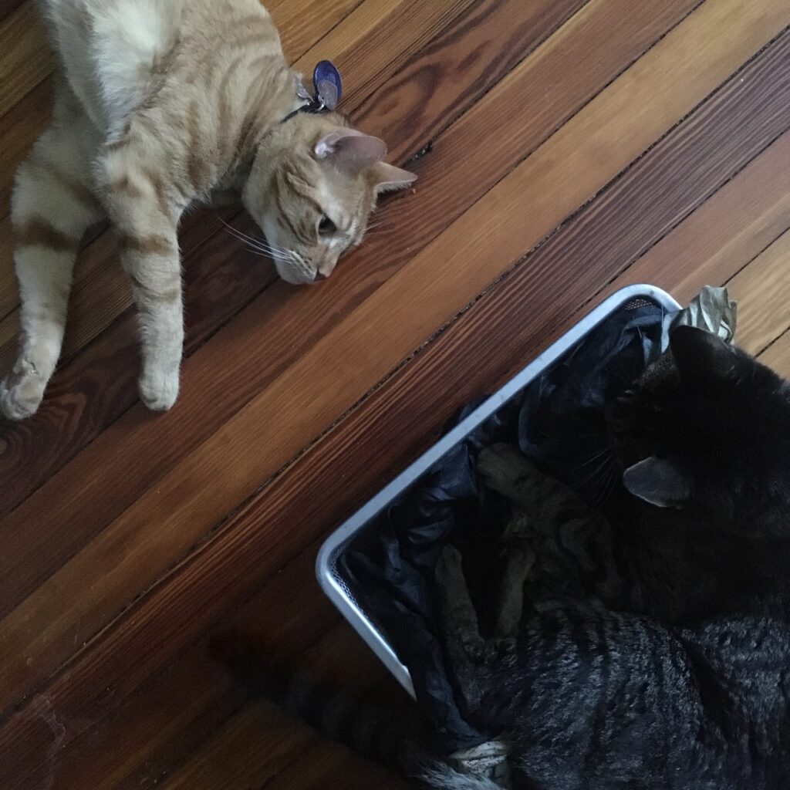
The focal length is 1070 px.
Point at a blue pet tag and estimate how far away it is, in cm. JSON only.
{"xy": [328, 84], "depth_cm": 62.3}
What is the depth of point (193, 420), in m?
0.66
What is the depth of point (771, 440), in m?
0.54
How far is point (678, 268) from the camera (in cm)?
67.9
